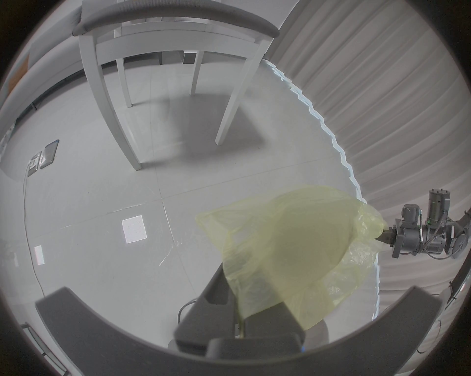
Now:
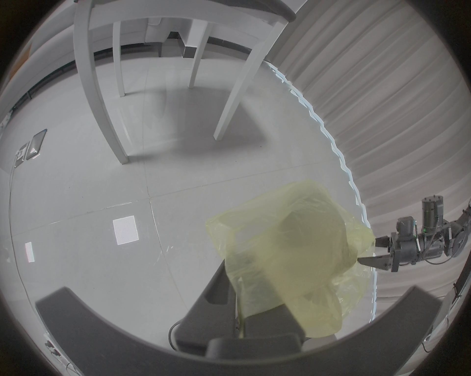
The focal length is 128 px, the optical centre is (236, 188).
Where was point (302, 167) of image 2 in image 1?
[300, 165]
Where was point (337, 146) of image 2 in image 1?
[338, 142]
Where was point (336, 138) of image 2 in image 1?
[336, 134]
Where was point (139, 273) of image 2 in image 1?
[154, 263]
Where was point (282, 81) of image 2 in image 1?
[282, 78]
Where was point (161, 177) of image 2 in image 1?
[170, 180]
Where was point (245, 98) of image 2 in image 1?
[244, 101]
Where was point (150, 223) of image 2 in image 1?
[163, 220]
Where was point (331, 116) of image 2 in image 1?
[331, 113]
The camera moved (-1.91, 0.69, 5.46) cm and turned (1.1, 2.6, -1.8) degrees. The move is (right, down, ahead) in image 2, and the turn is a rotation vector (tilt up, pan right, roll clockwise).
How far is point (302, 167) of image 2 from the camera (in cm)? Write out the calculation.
Same point in image 1: (300, 165)
Lens distortion: too large to triangulate
Estimated depth ≈ 64.1 cm
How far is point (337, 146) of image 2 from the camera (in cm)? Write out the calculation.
Same point in image 1: (338, 142)
Lens distortion: too large to triangulate
Estimated depth ≈ 102.8 cm
